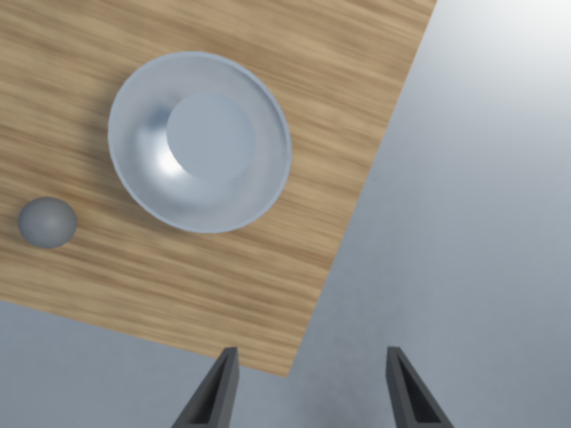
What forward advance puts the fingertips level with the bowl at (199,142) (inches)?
Approx. 10.8 inches.

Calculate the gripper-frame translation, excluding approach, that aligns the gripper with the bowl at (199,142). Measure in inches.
It needs 3.6 inches left and 0.1 inches up.

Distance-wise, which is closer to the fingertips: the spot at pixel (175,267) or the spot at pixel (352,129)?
The closer one is the spot at pixel (352,129).

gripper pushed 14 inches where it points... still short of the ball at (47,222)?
no

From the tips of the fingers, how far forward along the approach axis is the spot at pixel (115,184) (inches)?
About 11.1 inches along the axis.

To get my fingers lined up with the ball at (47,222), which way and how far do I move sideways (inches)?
Around 8.2 inches left.

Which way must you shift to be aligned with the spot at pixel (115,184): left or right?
For the spot at pixel (115,184), it's left.

